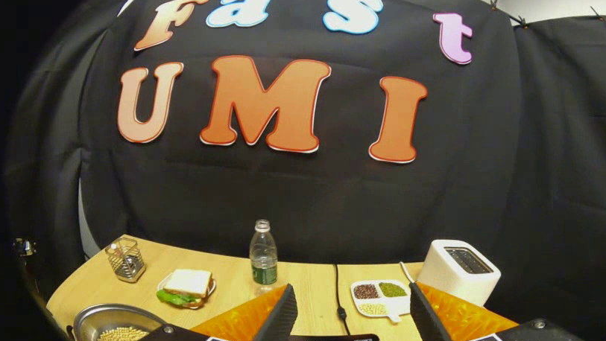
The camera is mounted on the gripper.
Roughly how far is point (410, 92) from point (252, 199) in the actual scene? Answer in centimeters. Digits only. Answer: 58.8
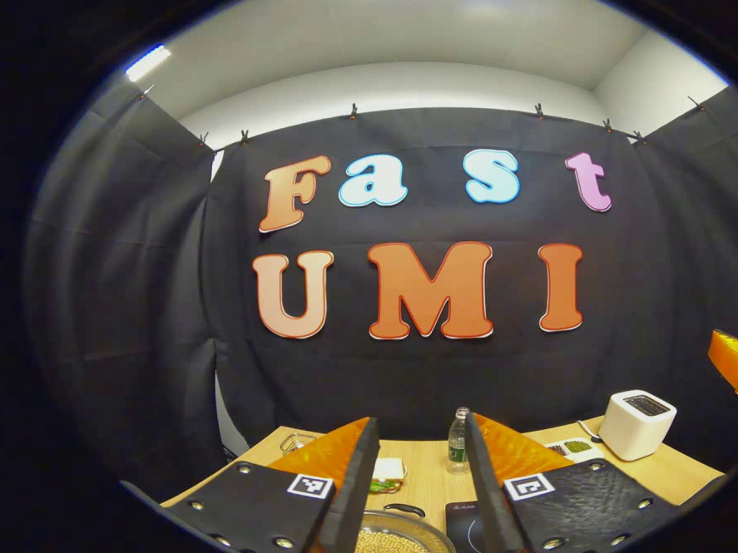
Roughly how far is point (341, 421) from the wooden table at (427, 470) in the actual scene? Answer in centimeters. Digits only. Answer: 32.8
